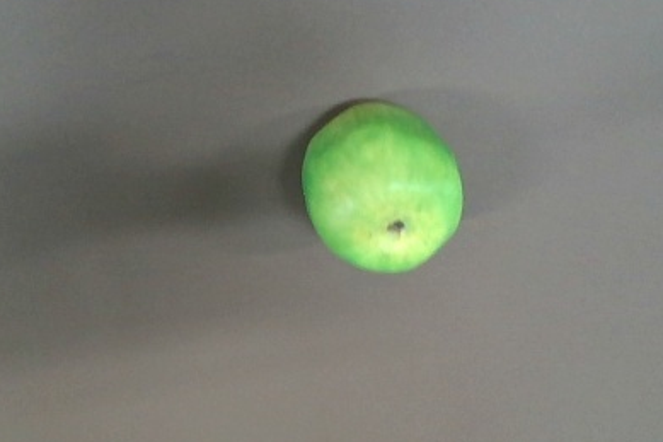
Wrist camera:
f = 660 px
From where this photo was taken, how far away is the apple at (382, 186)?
~301 mm

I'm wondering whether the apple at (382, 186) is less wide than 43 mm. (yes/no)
No

